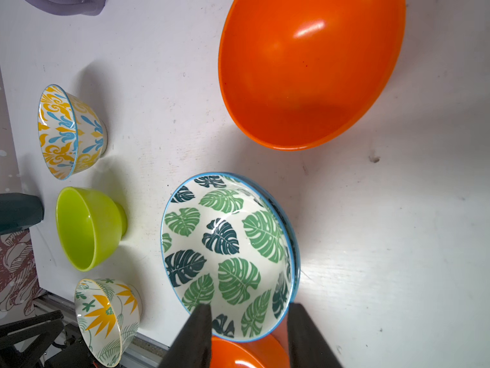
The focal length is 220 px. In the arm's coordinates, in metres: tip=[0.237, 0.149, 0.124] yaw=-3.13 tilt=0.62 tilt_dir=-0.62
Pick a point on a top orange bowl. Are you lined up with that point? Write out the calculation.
Top orange bowl: at (308, 55)
Where the gripper would land if lowered straight down: (288, 268)
Error right in the image ≈ -0.005 m, ignoring height (the point only appears right of the landing spot because of the viewpoint)
Error up in the image ≈ 0.141 m
Image right, in the arm's axes = (cos(yaw), sin(yaw)) = (cos(-3.13), sin(-3.13)) = (-1.000, -0.012)
Image up, in the arm's axes = (-sin(yaw), cos(yaw)) = (0.012, -1.000)
Move = error right × image right + error up × image up = -0.005 × (-1.000, -0.012) + 0.141 × (0.012, -1.000) = (0.007, -0.141) m
Goal = tip + move = (0.237, 0.149) + (0.007, -0.141) = (0.244, 0.008) m
Length of the move = √(0.007² + (-0.141)²) = 0.141 m
Lined up (within 0.02 m)? 0.141 ≥ 0.02, so no
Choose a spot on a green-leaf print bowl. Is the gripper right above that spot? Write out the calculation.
Green-leaf print bowl: at (229, 249)
Where the gripper would land if lowered straight down: (288, 268)
Error right in the image ≈ -0.071 m
Error up in the image ≈ -0.013 m, ignoring height (the point only appears above the landing spot because of the viewpoint)
Image right, in the arm's axes = (cos(yaw), sin(yaw)) = (cos(-3.13), sin(-3.13)) = (-1.000, -0.012)
Image up, in the arm's axes = (-sin(yaw), cos(yaw)) = (0.012, -1.000)
Move = error right × image right + error up × image up = -0.071 × (-1.000, -0.012) + (-0.013) × (0.012, -1.000) = (0.071, 0.014) m
Goal = tip + move = (0.237, 0.149) + (0.071, 0.014) = (0.308, 0.163) m
Length of the move = √(0.071² + 0.014²) = 0.072 m
Lined up (within 0.02 m)? 0.072 ≥ 0.02, so no
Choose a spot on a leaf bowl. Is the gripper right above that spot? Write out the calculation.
Leaf bowl: at (110, 336)
Where the gripper would land if lowered straight down: (288, 268)
Error right in the image ≈ -0.289 m
Error up in the image ≈ -0.184 m
Image right, in the arm's axes = (cos(yaw), sin(yaw)) = (cos(-3.13), sin(-3.13)) = (-1.000, -0.012)
Image up, in the arm's axes = (-sin(yaw), cos(yaw)) = (0.012, -1.000)
Move = error right × image right + error up × image up = -0.289 × (-1.000, -0.012) + (-0.184) × (0.012, -1.000) = (0.287, 0.187) m
Goal = tip + move = (0.237, 0.149) + (0.287, 0.187) = (0.524, 0.336) m
Length of the move = √(0.287² + 0.187²) = 0.343 m
Lined up (within 0.02 m)? 0.343 ≥ 0.02, so no
